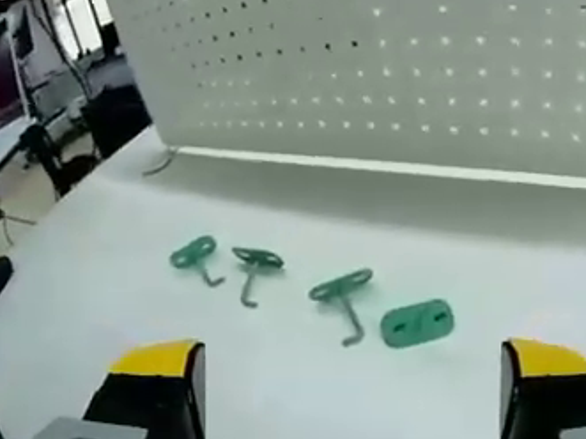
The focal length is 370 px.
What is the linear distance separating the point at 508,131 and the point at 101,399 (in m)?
0.302

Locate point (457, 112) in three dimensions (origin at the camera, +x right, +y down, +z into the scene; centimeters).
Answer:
(13.0, -8.4, 26.8)

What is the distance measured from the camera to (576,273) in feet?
0.642

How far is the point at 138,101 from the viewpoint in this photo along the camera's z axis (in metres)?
2.300

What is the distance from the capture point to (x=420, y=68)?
0.851 ft

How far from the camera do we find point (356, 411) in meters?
0.189

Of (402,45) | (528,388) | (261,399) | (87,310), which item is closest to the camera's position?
(528,388)

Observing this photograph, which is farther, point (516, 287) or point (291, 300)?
point (291, 300)

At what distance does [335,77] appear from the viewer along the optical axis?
307 mm

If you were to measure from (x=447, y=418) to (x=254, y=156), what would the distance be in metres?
0.358

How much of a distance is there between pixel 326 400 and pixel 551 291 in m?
0.156

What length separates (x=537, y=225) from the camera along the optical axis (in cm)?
23.8

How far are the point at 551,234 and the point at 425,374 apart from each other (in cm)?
14.1

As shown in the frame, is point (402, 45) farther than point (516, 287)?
Yes

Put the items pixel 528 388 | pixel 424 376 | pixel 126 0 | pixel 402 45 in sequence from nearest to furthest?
pixel 528 388 < pixel 424 376 < pixel 402 45 < pixel 126 0

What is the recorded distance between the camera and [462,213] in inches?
10.82

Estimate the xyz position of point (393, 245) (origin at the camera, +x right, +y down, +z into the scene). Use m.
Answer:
(0.075, 0.020, 0.275)

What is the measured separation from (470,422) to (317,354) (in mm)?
102

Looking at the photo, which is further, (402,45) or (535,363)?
(402,45)

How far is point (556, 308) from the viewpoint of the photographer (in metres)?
0.186

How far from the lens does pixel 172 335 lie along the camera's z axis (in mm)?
273

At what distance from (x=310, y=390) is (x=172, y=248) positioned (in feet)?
0.685

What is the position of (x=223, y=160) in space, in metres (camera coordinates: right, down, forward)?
(-0.089, -0.073, 0.468)
